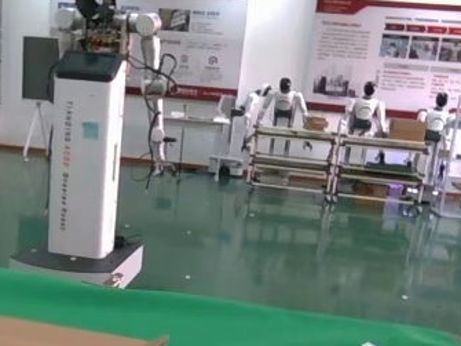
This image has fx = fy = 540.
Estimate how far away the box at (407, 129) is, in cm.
537.1
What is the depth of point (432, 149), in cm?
551.8
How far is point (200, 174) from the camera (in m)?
6.55
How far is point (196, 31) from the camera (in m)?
6.32
